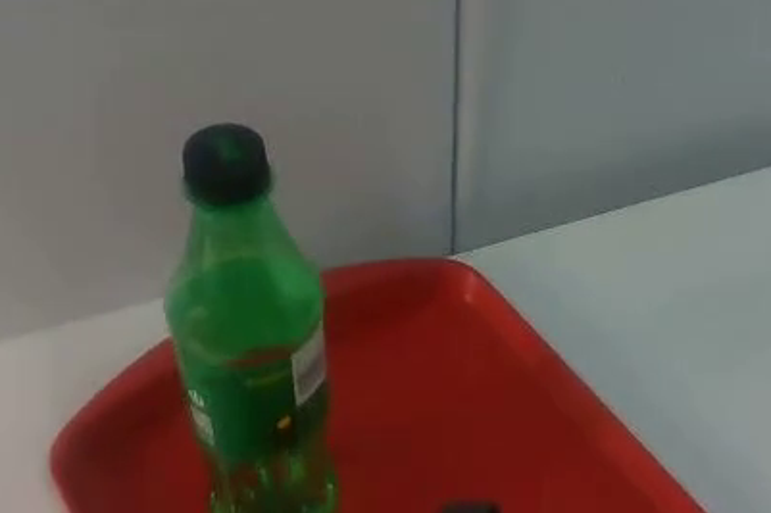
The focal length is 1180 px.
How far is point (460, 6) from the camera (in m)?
0.634
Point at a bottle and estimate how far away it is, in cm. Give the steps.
Pixel: (245, 298)
Edge pixels: (175, 345), (323, 336)
Apparent size = sqrt((323 - 175)^2 + (345 - 336)^2) = 148 px
True size ≈ 5.7 cm
Distance from the camera = focal length * true size / apparent size = 1180 * 5.7 / 148 = 45.4 cm
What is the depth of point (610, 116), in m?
0.748
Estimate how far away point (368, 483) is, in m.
0.605
